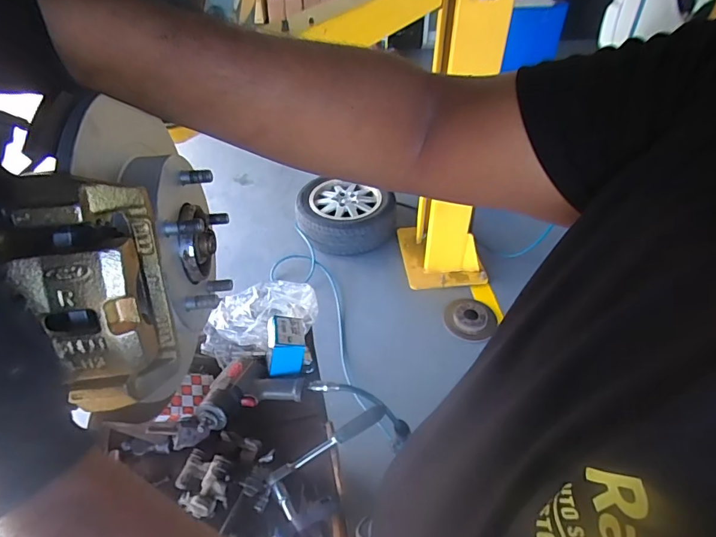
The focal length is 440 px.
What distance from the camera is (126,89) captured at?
0.266 m

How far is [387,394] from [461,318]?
0.493 m

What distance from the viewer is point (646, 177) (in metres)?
0.234

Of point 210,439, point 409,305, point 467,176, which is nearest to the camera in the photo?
point 467,176

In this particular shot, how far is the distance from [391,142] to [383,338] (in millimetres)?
1822

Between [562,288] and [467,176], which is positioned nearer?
[562,288]

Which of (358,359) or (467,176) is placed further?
(358,359)

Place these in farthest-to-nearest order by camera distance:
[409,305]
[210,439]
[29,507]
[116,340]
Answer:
[409,305], [210,439], [116,340], [29,507]

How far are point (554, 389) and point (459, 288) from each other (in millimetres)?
2082

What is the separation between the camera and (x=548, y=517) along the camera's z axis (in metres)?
0.201

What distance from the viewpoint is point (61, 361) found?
0.260m

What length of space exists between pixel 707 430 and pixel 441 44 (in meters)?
1.800

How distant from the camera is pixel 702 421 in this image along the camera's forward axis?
163 millimetres

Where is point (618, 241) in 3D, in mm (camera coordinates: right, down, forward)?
(140, -15, 237)

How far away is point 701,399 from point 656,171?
122 mm

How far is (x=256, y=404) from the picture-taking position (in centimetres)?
86.3

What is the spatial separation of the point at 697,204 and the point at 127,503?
1.023ft

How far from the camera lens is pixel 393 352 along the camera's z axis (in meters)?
2.045

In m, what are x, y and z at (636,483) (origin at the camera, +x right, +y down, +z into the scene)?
(0.110, 0.086, 0.176)

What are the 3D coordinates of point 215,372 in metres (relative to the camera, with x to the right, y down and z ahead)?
(-0.314, 0.229, 0.974)

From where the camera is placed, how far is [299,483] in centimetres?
78.3

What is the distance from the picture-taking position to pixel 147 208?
282 mm
